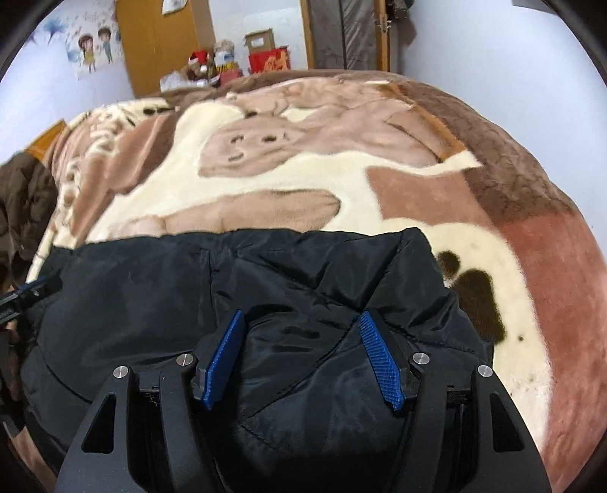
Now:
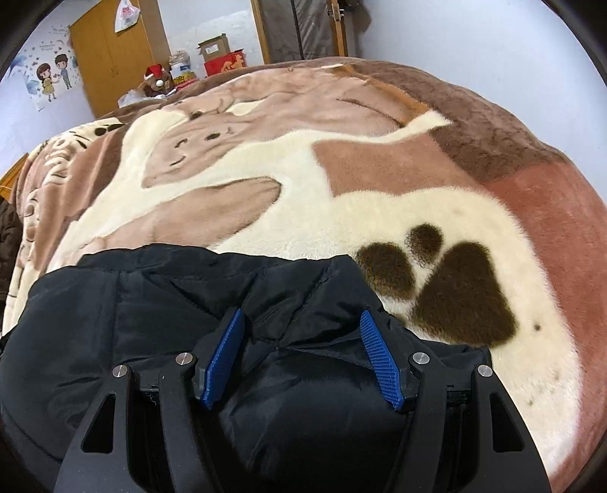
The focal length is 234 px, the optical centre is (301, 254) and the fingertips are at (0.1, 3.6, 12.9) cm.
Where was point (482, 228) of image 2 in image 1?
[490, 261]
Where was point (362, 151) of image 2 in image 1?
[407, 181]
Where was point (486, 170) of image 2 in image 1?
[502, 214]
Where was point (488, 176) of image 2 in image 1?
[503, 219]
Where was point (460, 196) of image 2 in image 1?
[478, 233]
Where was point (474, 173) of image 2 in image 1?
[492, 214]
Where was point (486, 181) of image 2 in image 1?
[500, 223]
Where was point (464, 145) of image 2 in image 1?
[489, 188]
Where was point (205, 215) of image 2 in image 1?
[274, 216]
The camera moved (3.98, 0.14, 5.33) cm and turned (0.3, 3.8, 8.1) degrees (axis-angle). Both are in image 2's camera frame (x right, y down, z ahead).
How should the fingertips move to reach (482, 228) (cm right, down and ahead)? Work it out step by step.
Match in image 1: (490, 261)
Lens distortion: too large to triangulate
Estimated depth ≈ 13.8 cm
Right of the camera ≈ 13.8 cm
Down from the camera ≈ -2.0 cm
Offset = (right, down, depth) - fingertips = (13.8, -2.0, 13.8) - (0.1, 3.6, 12.9) = (13.7, -5.6, 0.9) cm
Between the fingers? no
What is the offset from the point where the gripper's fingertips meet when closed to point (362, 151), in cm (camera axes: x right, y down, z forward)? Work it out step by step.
Match in image 1: (407, 181)
Lens distortion: large, but it has little effect on this depth
Corrected for the turn = (407, 181) rotated by (-0.3, -3.8, -8.1) degrees = (378, 171)
Parallax in y = 171 - 151 = 20 px
Pixels from centre = 171 - 254 = -83 px
Depth = (focal length * move down - pixels from centre * move ahead) / parallax = (234 * 0.14 - (-83) * 5.33) / 20 = (32.76 - (-442.39)) / 20 = 475.15 / 20 = 23.8 cm
Right of the camera ≈ 6.8 cm
Down from the camera ≈ -11.6 cm
Offset = (right, down, depth) - fingertips = (6.8, -11.6, 23.8) - (0.1, 3.6, 12.9) = (6.7, -15.2, 10.9) cm
Between the fingers? no
